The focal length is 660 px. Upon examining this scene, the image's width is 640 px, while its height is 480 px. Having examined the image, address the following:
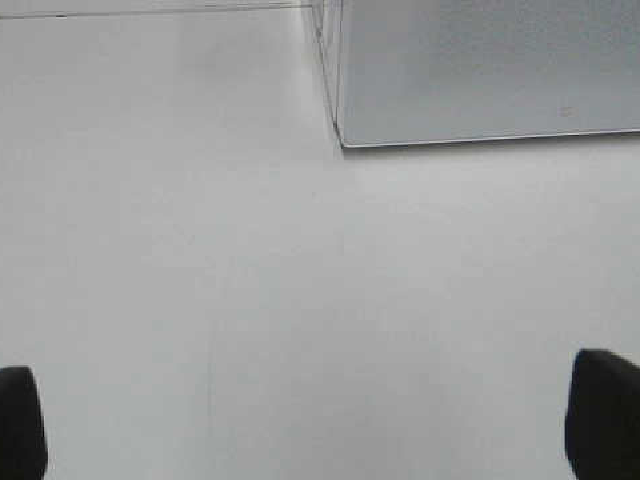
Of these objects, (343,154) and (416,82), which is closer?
(416,82)

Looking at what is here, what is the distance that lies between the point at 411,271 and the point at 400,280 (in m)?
0.01

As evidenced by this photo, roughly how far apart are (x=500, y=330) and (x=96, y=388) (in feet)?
0.81

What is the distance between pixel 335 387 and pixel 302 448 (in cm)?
4.2

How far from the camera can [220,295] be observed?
0.43m

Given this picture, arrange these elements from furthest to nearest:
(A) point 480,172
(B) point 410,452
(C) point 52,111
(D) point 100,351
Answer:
(C) point 52,111 → (A) point 480,172 → (D) point 100,351 → (B) point 410,452

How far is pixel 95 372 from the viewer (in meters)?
0.39

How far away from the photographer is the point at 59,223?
47.6 centimetres

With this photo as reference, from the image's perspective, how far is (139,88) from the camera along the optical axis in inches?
23.11

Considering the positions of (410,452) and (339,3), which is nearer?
(410,452)

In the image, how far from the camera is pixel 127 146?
21.03 inches

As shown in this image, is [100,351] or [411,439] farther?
[100,351]

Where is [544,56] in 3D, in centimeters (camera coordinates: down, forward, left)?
(-13.0, 47.1, -15.9)

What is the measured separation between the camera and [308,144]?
53.6cm

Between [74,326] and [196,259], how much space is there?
90 millimetres

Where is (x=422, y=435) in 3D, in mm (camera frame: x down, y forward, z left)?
(108, 368, -56)

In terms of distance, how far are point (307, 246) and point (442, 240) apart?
9.5 centimetres

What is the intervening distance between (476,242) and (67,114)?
1.177 ft

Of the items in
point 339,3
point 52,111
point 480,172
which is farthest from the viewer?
point 52,111

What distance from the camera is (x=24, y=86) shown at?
1.930 ft

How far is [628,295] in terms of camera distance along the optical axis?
17.16 inches

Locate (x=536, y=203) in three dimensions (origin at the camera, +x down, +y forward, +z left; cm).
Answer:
(-2.7, 49.2, -15.9)

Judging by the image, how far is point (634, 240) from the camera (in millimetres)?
468
